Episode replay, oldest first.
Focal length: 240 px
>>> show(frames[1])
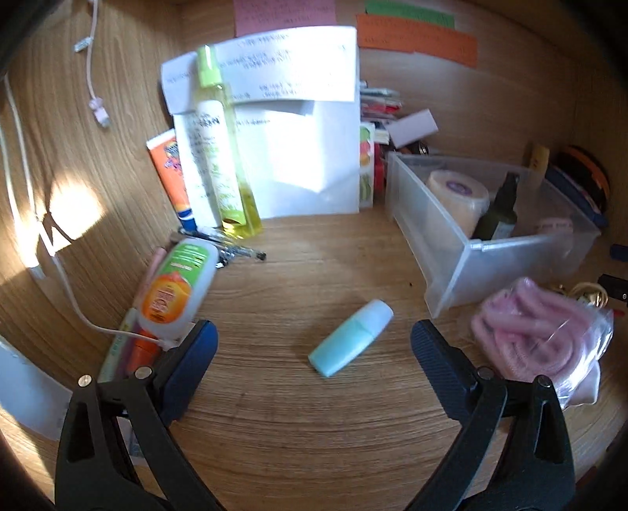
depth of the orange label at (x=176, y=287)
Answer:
The depth of the orange label at (x=176, y=287) is 18.8 cm.
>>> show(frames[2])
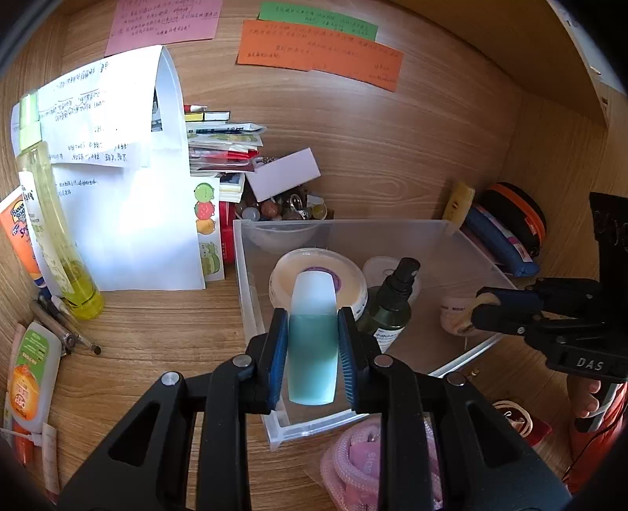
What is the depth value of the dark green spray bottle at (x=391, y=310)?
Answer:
The photo places the dark green spray bottle at (x=391, y=310) at a depth of 16.1 cm.
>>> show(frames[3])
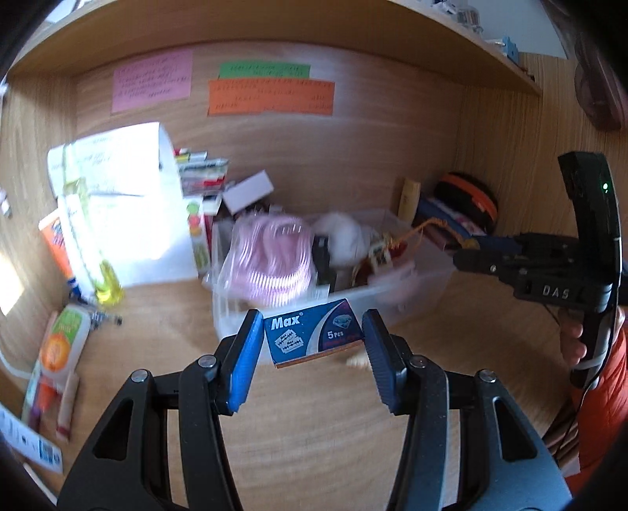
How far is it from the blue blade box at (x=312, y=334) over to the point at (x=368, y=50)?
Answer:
A straight line from the blue blade box at (x=312, y=334) to the point at (x=368, y=50) would be 44.4 cm long.
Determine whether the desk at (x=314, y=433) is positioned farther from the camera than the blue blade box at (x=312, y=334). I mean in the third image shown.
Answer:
Yes.
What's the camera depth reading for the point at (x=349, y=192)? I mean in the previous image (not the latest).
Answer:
The point at (x=349, y=192) sits 35.0 cm from the camera.
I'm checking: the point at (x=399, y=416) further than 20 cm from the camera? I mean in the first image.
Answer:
No.
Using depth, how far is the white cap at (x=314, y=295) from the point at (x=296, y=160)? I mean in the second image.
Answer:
Measured in 3D, the distance from the white cap at (x=314, y=295) to the point at (x=296, y=160) is 15.9 cm.
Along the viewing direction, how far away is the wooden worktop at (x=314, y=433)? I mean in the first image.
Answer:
The distance from the camera to the wooden worktop at (x=314, y=433) is 12.2 cm.
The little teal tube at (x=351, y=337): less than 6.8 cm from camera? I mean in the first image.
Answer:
No.
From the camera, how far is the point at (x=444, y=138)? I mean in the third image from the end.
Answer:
The z-distance from the camera to the point at (x=444, y=138) is 33.8 cm.
